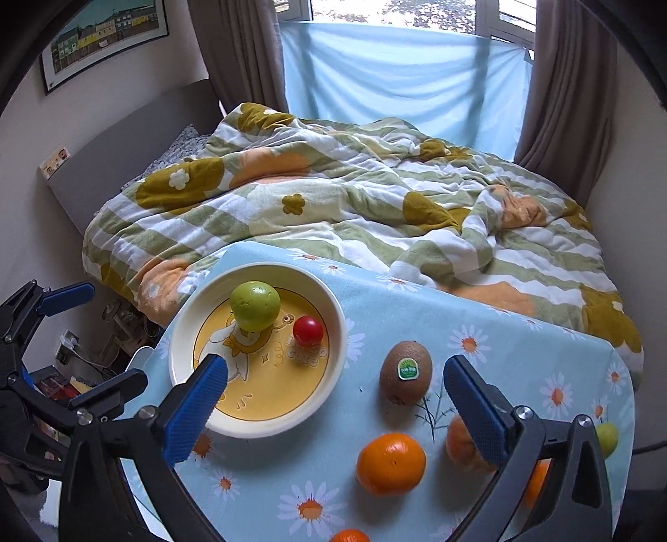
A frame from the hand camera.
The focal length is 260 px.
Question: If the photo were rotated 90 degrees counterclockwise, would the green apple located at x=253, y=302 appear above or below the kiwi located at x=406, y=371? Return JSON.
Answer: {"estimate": "below"}

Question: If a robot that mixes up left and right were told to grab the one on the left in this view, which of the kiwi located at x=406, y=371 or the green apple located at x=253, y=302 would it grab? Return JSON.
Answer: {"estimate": "the kiwi"}

